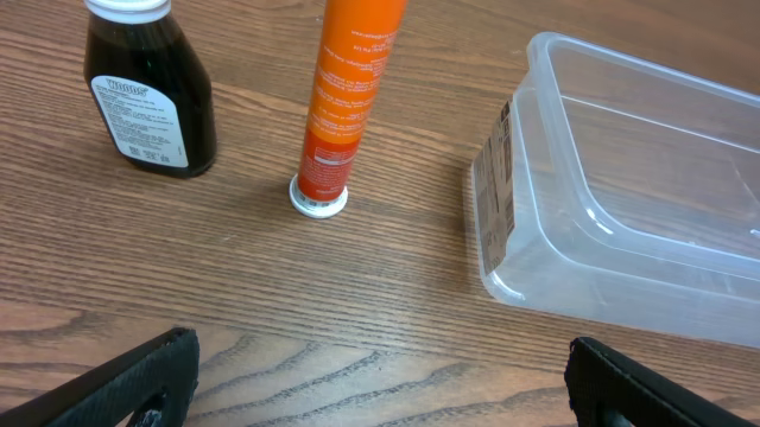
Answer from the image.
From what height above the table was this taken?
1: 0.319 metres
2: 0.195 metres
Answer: 2
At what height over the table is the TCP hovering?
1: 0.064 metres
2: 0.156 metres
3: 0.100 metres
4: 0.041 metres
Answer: 3
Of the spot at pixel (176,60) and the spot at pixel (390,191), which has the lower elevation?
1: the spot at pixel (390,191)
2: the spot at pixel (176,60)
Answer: 1
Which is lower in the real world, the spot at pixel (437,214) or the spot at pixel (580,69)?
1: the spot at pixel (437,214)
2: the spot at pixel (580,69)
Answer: 1
